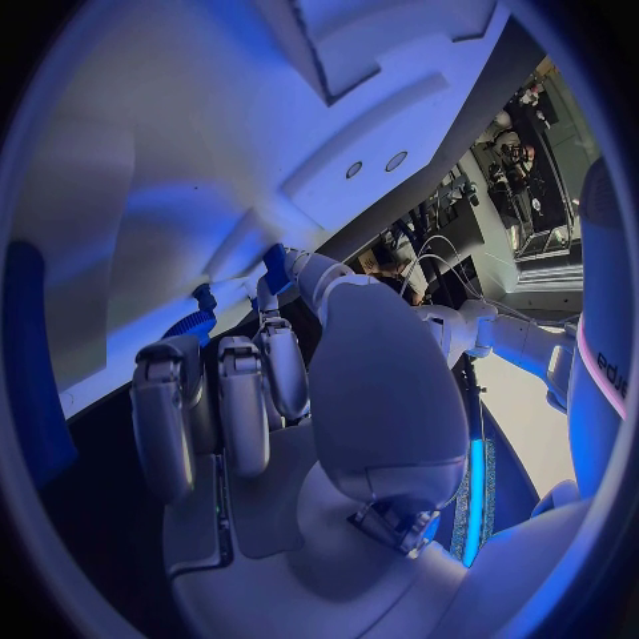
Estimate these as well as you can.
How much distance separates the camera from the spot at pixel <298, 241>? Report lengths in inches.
6.1 inches
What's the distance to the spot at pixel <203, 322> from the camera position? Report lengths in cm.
15.2 centimetres
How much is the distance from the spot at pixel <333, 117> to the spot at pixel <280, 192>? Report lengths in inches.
1.7 inches
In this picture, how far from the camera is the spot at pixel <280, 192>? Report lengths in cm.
8.9 centimetres
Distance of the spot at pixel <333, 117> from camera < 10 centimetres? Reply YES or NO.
YES
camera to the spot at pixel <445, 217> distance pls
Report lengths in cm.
105.6 centimetres
